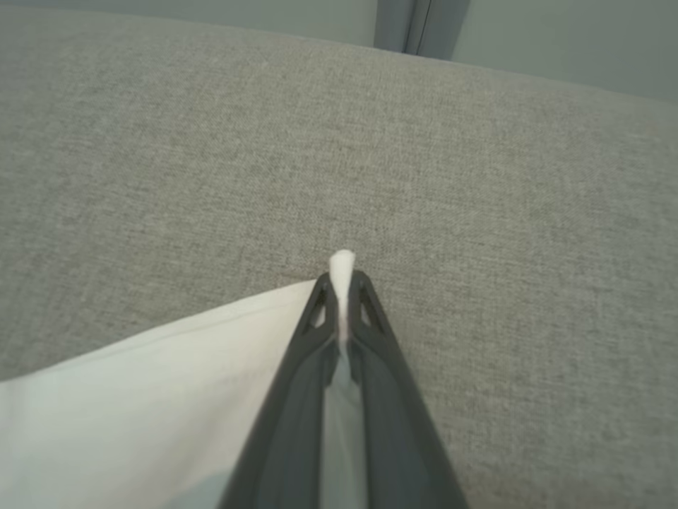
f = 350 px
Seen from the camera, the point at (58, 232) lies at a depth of 112 millimeters.
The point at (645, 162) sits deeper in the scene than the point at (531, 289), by 27 millimeters.
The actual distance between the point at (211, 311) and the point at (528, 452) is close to 98 millimeters.
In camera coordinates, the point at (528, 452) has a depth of 95 millimeters.
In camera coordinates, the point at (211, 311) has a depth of 105 millimeters.
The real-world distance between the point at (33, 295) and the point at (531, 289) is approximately 159 millimeters.
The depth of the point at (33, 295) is 104 millimeters.
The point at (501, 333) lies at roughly 108 millimeters from the camera.
